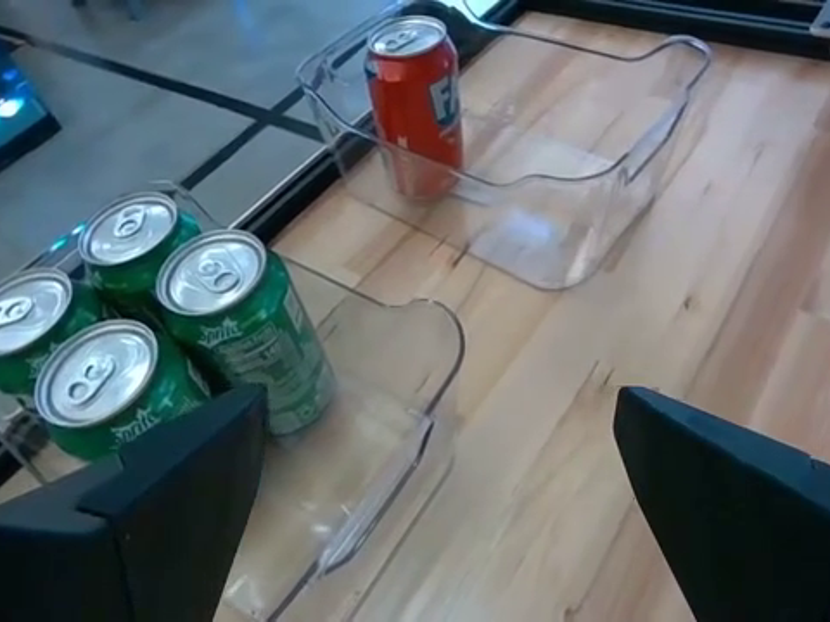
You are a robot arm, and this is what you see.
[INFO] the green soda can at [37, 308] horizontal side vs hand: left
[INFO] approach-axis distance from the gripper tips to the red can at [410, 57]: 0.301 m
[INFO] TCP advance needed to reach the green soda can at [37, 308]: 0.158 m
